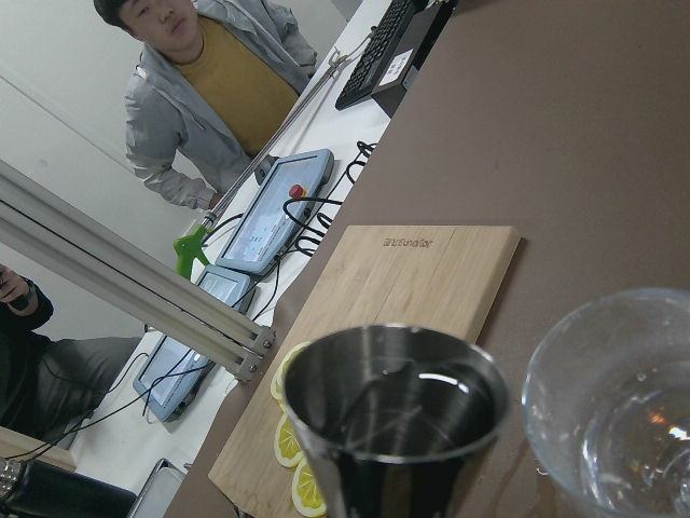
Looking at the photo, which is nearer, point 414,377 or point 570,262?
point 414,377

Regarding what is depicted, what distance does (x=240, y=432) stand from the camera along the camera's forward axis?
53.8cm

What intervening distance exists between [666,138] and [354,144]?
679 millimetres

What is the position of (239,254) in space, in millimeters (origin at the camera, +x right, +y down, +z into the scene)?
(-218, -16, 1034)

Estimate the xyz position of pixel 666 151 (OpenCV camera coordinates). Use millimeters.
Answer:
(255, -88, 396)

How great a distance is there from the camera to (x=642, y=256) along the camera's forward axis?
36.1 centimetres

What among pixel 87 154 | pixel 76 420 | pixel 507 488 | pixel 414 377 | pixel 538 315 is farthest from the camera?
pixel 87 154

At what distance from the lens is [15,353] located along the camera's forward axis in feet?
4.383

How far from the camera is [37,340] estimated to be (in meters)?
1.419

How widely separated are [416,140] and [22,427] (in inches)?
49.75

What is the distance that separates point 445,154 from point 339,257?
17.7 cm

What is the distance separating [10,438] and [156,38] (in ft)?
3.176

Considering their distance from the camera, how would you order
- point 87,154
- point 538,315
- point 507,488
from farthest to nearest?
point 87,154, point 538,315, point 507,488

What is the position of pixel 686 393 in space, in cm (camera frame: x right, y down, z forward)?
(10.7, 4.1, 15.7)

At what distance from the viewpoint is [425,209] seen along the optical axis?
56.8 centimetres

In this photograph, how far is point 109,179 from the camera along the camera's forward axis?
2.281m

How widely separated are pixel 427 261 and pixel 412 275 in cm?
2.0

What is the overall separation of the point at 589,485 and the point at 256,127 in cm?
141.1

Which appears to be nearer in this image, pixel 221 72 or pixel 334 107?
pixel 334 107

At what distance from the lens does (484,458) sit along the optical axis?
172 millimetres

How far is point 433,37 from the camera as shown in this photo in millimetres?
936

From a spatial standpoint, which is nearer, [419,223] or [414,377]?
[414,377]

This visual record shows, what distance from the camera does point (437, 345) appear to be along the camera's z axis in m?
0.215
